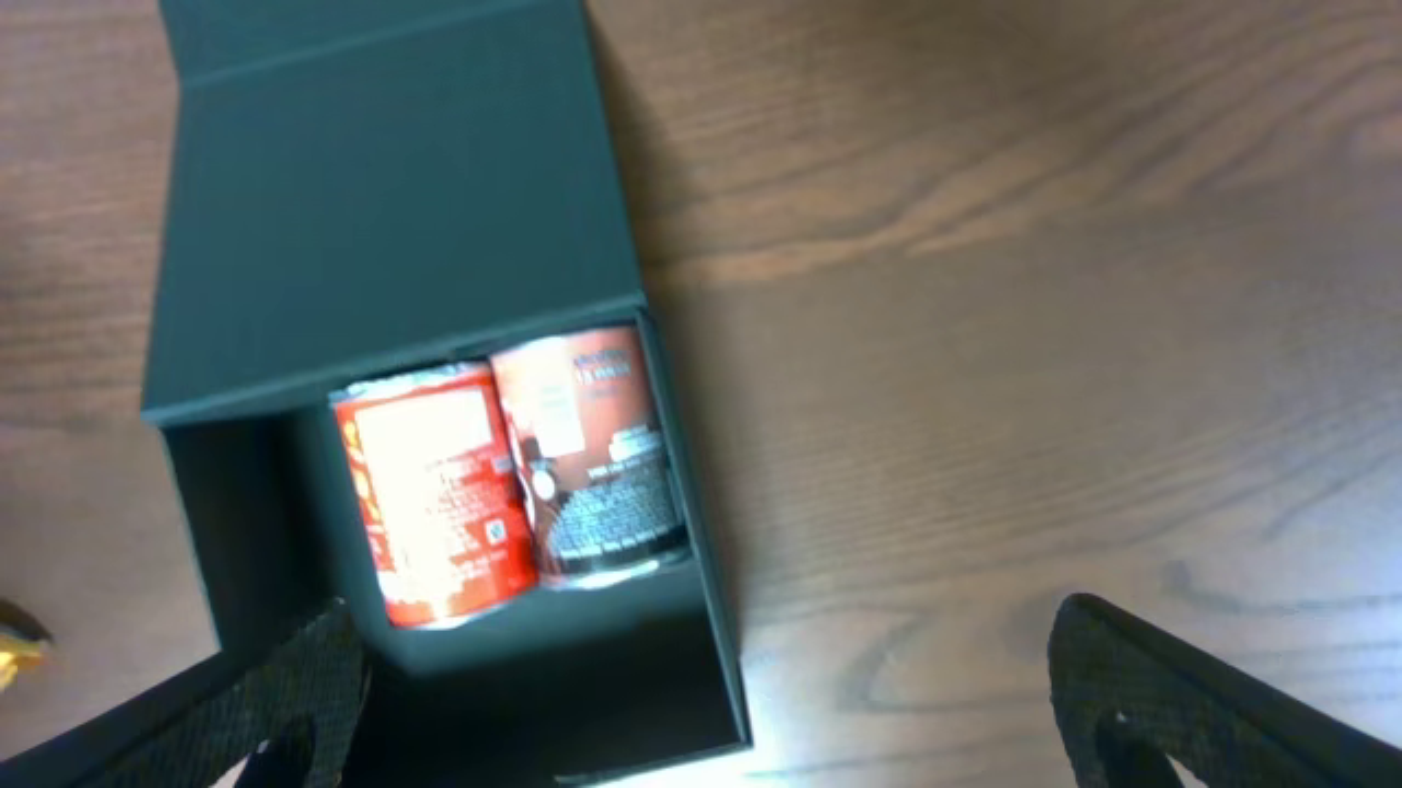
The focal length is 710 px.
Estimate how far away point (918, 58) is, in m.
0.35
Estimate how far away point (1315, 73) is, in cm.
34.8
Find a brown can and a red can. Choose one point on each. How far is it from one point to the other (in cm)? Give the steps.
Brown can: at (572, 379), depth ≈ 28.1 cm
Red can: at (421, 425), depth ≈ 28.4 cm
Offset in the image plane ≈ 6.4 cm
Depth offset = 28.4 - 28.1 = 0.3 cm
Distance = sqrt(offset in the image plane^2 + depth offset^2) = sqrt(6.4^2 + 0.3^2) = 6.4 cm
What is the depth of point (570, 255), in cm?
27.6
